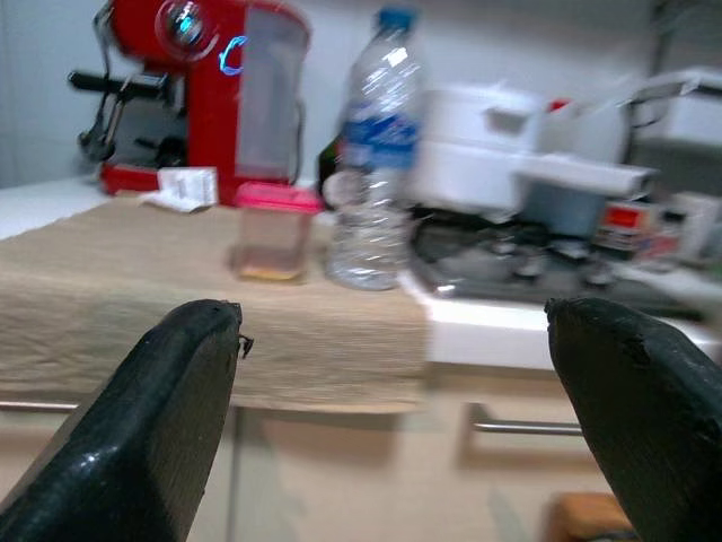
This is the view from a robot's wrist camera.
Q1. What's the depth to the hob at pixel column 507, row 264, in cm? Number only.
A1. 46.6

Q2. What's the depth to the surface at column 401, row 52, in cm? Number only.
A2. 33.1

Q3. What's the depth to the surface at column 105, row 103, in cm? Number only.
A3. 62.3

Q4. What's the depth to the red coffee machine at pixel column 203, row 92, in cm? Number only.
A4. 58.0

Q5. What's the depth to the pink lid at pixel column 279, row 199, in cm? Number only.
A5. 34.9

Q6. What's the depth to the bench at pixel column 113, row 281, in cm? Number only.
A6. 30.4

